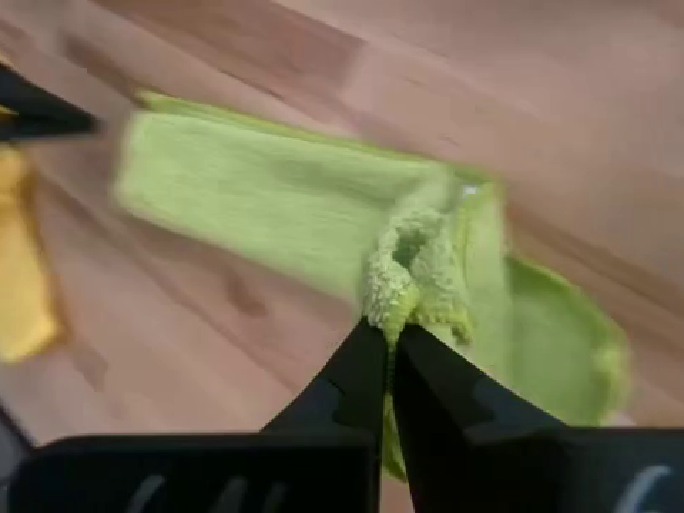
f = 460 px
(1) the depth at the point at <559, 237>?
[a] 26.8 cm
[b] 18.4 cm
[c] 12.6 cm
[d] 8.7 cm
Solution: b
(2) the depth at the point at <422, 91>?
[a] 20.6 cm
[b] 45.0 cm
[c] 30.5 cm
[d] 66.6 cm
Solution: a
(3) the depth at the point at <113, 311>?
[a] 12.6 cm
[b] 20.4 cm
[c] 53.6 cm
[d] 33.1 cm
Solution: d
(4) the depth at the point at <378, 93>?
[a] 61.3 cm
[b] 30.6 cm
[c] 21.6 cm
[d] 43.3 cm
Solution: c
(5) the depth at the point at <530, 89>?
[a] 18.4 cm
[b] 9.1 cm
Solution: a
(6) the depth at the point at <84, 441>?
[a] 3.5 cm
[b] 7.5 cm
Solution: a
